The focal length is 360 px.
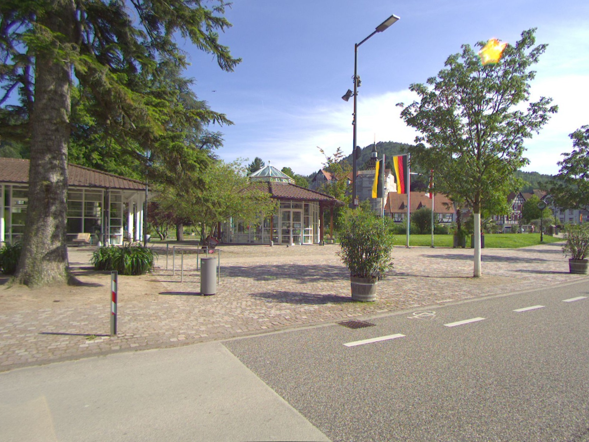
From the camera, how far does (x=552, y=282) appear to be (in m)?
10.7

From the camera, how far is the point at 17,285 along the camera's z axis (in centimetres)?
761

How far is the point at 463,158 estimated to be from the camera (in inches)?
396

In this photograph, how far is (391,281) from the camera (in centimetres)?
999

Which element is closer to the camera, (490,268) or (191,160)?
(191,160)

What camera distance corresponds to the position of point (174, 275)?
1010 centimetres

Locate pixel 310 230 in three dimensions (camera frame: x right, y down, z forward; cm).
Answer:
(131, 77, 2919)

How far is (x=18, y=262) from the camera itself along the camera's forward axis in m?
7.88

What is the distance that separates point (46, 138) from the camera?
27.0 feet

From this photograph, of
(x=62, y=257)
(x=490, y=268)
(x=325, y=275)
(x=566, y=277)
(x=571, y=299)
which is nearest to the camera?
(x=571, y=299)

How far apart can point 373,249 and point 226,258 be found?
8.49 m

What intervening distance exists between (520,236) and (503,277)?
1126 inches

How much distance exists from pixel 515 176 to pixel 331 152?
2660cm

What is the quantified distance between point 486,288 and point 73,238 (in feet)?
66.6

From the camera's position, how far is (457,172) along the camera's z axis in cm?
1073

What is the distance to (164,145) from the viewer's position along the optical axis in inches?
338

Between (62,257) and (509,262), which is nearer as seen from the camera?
(62,257)

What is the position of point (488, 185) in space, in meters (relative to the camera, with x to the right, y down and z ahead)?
(6.82, -1.20, 12.90)

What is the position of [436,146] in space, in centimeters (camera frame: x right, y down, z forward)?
(478, -243, 1235)

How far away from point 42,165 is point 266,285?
578cm

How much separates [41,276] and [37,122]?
10.9ft

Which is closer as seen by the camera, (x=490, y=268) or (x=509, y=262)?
(x=490, y=268)

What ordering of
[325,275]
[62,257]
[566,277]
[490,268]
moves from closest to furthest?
[62,257], [325,275], [566,277], [490,268]
